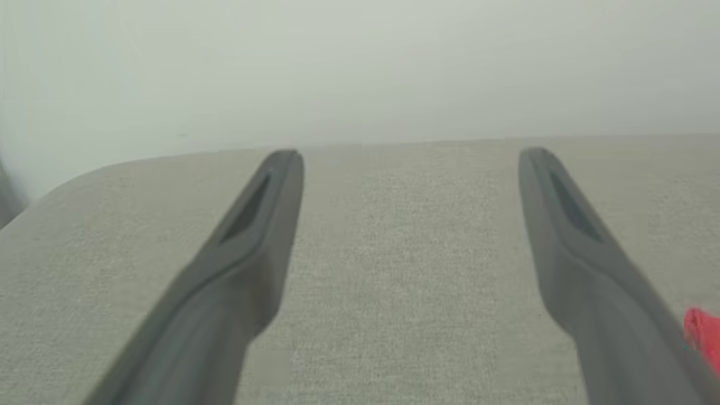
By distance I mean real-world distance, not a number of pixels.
Say how far point [66, 150] is from point [579, 303].
88.8 cm
Say how far point [0, 399] is from point [235, 93].
50.3 cm
Say how far point [117, 131] is from point [214, 112].
14.7 cm
which one is more distant point [214, 112] or point [579, 303]
Point [214, 112]
How far does point [96, 87] lie from the point of view of this shot?
77.6 cm
How far does the camera sit from point [117, 131]?
81.1 cm
